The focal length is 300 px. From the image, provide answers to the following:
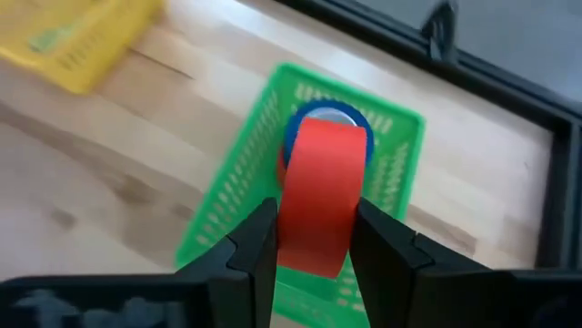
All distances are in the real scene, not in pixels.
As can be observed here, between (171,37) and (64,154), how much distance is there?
141mm

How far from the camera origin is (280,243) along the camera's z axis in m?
0.104

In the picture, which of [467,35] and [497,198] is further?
[467,35]

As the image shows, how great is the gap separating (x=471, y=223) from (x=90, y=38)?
33.7cm

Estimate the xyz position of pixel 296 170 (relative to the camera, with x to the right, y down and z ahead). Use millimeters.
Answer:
(2, 3, 101)

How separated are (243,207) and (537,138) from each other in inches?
11.42

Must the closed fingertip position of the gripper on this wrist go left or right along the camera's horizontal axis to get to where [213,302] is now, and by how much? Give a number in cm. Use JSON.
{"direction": "left", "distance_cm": 2.0}

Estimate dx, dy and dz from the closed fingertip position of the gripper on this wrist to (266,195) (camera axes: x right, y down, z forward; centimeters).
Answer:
(-2.8, 0.7, 12.5)

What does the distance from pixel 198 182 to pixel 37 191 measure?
117mm

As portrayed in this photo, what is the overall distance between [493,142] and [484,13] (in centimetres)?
19.3

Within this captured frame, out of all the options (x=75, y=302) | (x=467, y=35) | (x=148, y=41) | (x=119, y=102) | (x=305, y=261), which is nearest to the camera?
(x=75, y=302)

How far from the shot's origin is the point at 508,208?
255 mm

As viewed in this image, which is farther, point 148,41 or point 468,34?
point 468,34

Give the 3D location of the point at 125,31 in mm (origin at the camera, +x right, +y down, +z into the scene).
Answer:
(-141, -113, 253)

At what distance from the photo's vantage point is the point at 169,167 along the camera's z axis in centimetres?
23.6

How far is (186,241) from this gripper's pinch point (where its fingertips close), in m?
0.089

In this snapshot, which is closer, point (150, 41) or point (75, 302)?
point (75, 302)

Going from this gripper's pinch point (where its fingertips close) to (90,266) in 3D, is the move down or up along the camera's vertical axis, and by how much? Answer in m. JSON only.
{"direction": "down", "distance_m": 0.053}

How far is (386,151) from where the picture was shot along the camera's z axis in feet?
0.776

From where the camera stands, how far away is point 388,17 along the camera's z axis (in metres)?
0.320

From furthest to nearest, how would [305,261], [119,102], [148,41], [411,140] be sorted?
1. [148,41]
2. [119,102]
3. [411,140]
4. [305,261]

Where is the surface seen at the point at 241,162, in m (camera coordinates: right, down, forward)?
(-0.032, 0.000, 0.196)

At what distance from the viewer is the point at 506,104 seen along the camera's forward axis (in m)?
0.292

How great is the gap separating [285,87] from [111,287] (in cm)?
20.1

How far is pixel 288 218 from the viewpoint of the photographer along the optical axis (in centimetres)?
10.0

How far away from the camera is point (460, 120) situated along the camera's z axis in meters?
0.285

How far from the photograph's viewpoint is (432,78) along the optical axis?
300 mm
